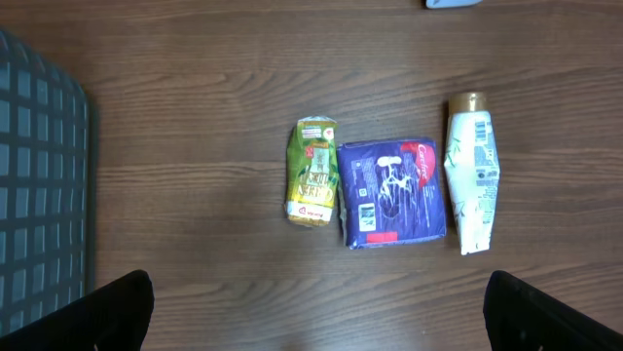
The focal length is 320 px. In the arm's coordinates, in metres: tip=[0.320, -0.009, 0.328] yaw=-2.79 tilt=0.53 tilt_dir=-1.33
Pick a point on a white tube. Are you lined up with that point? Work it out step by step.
White tube: pixel (471, 176)
Going straight down, the gripper lands at: (296, 220)
Gap right in the image ≈ 0.228 m
Gap up in the image ≈ 0.058 m
Image right, in the arm's axes = (cos(yaw), sin(yaw)) = (cos(-2.79), sin(-2.79)) = (-0.939, -0.344)
Image up, in the arm's axes = (-sin(yaw), cos(yaw)) = (0.344, -0.939)
Move = gap right * image right + gap up * image up = 0.228 * (-0.939, -0.344) + 0.058 * (0.344, -0.939) = (-0.194, -0.133) m
Target = tip + move = (0.320, -0.009) + (-0.194, -0.133) = (0.126, -0.142) m
Distance to move = sqrt((-0.194)^2 + (-0.133)^2) = 0.235 m
Lined up (within 0.02 m)? 0.235 >= 0.02, so no
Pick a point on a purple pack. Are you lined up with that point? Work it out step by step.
Purple pack: pixel (396, 191)
Going straight down, the gripper lands at: (296, 220)
Gap right in the image ≈ 0.117 m
Gap up in the image ≈ 0.036 m
Image right, in the arm's axes = (cos(yaw), sin(yaw)) = (cos(-2.79), sin(-2.79)) = (-0.939, -0.344)
Image up, in the arm's axes = (-sin(yaw), cos(yaw)) = (0.344, -0.939)
Move = gap right * image right + gap up * image up = 0.117 * (-0.939, -0.344) + 0.036 * (0.344, -0.939) = (-0.097, -0.074) m
Target = tip + move = (0.320, -0.009) + (-0.097, -0.074) = (0.223, -0.083) m
Distance to move = sqrt((-0.097)^2 + (-0.074)^2) = 0.122 m
Lined up (within 0.02 m)? 0.122 >= 0.02, so no
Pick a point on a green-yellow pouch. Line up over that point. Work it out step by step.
Green-yellow pouch: pixel (312, 170)
Going straight down, the gripper lands at: (296, 220)
Gap right in the image ≈ 0.019 m
Gap up in the image ≈ 0.061 m
Image right, in the arm's axes = (cos(yaw), sin(yaw)) = (cos(-2.79), sin(-2.79)) = (-0.939, -0.344)
Image up, in the arm's axes = (-sin(yaw), cos(yaw)) = (0.344, -0.939)
Move = gap right * image right + gap up * image up = 0.019 * (-0.939, -0.344) + 0.061 * (0.344, -0.939) = (0.003, -0.064) m
Target = tip + move = (0.320, -0.009) + (0.003, -0.064) = (0.323, -0.073) m
Distance to move = sqrt(0.003^2 + (-0.064)^2) = 0.064 m
Lined up to begin with (within 0.02 m)? 0.064 >= 0.02, so no
